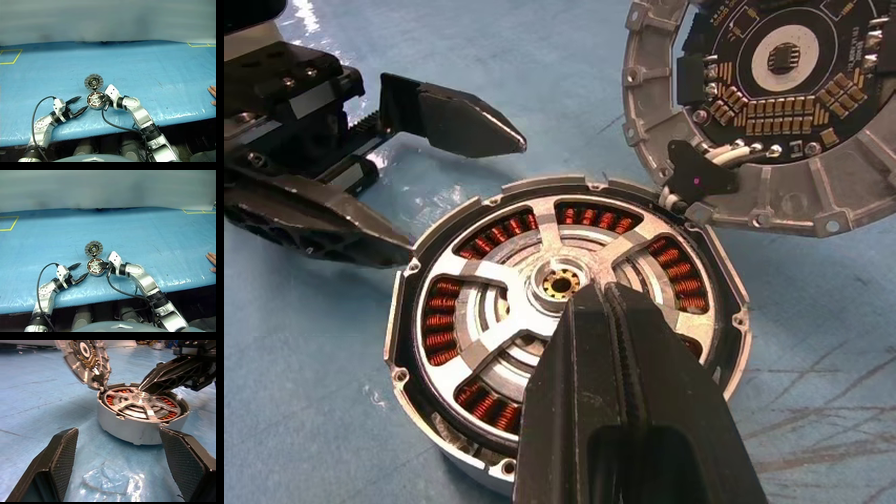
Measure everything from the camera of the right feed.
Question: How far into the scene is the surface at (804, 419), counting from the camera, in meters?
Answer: Roughly 0.119 meters from the viewpoint.

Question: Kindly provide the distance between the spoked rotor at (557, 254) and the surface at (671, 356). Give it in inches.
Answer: Around 2.2 inches, point to point.

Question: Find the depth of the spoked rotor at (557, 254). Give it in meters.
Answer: Depth: 0.119 meters.

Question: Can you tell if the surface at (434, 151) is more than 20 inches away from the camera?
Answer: nope

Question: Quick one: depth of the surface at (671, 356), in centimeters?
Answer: It's roughly 6.9 centimeters from the lens.

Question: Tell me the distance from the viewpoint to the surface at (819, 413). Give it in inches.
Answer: 4.7 inches, roughly.

